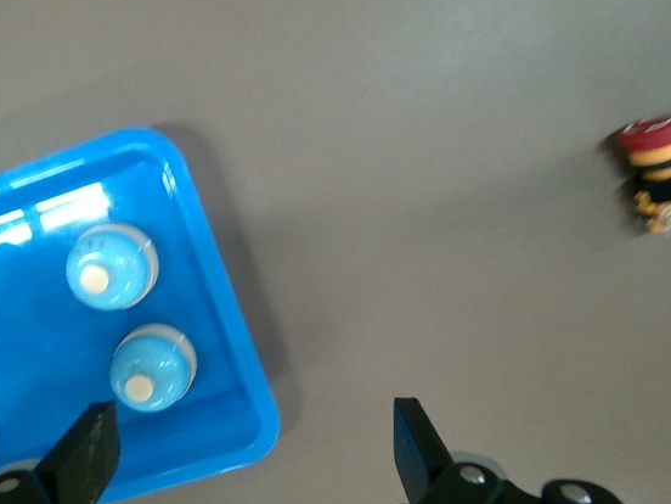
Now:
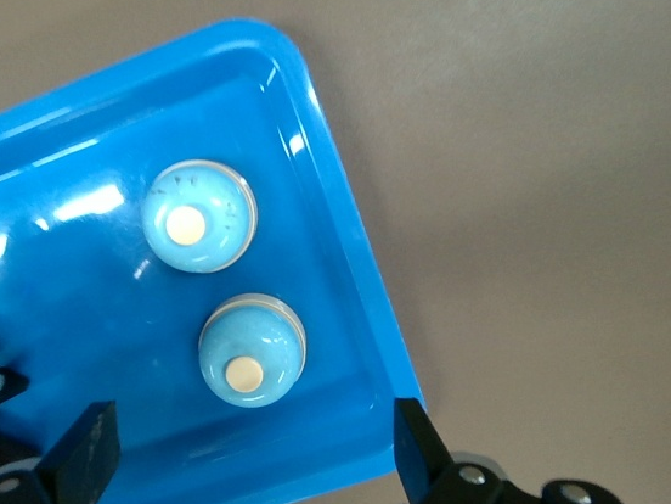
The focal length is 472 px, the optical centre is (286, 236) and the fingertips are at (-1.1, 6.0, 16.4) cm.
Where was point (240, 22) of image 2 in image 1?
[135, 130]
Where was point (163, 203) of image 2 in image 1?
[79, 262]
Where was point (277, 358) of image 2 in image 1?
[166, 375]
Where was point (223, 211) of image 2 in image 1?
[124, 267]
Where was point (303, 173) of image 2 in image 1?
[190, 238]
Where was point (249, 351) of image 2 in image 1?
[143, 371]
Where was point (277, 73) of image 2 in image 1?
[167, 167]
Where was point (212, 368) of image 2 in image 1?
[118, 382]
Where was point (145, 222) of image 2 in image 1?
[67, 274]
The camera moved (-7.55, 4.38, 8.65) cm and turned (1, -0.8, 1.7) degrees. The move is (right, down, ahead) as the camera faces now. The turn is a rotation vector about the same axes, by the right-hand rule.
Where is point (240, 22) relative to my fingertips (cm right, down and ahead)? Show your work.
In image 1: (135, 130)
Lens distortion: small
Corrected for the turn = (135, 130) rotated by (-1, 0.8, -1.7) degrees = (140, 143)
Parallax in y = 143 − 22 = 121 px
Pixels from centre = 143 − 236 = -93 px
Depth = (focal length × move down − pixels from centre × move ahead) ÷ parallax = (472 × 4.38 − (-93) × 8.65) ÷ 121 = (2067.36 − (-804.45)) ÷ 121 = 2871.81 ÷ 121 = 23.7 cm
Right of the camera = (x − centre x) × depth ÷ focal length = (240 − 286) × 23.7 ÷ 472 = -2.3 cm
Down from the camera = (y − centre y) × depth ÷ focal length = (22 − 236) × 23.7 ÷ 472 = -10.7 cm
From the fingertips = (right, down, depth) − fingertips = (-2.3, -10.7, 23.7) − (-1.1, 6.0, 16.4) = (-1.2, -16.7, 7.3) cm
Between the fingers? no
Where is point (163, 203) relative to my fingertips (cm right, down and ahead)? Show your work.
In image 1: (79, 262)
Lens distortion: small
Corrected for the turn = (79, 262) rotated by (-1, 0.8, -1.7) degrees = (88, 276)
Parallax in x = 88 − 163 = -75 px
Pixels from centre = 88 − 286 = -198 px
Depth = (focal length × move right − pixels from centre × move ahead) ÷ parallax = (472 × (-7.55) − (-198) × 8.65) ÷ (-75) = (-3563.6 − (-1712.7)) ÷ (-75) = -1850.9 ÷ (-75) = 24.7 cm
Right of the camera = (x − centre x) × depth ÷ focal length = (163 − 286) × 24.7 ÷ 472 = -6.4 cm
Down from the camera = (y − centre y) × depth ÷ focal length = (203 − 236) × 24.7 ÷ 472 = -1.7 cm
From the fingertips = (right, down, depth) − fingertips = (-6.4, -1.7, 24.7) − (-1.1, 6.0, 16.4) = (-5.3, -7.7, 8.3) cm
Between the fingers? no
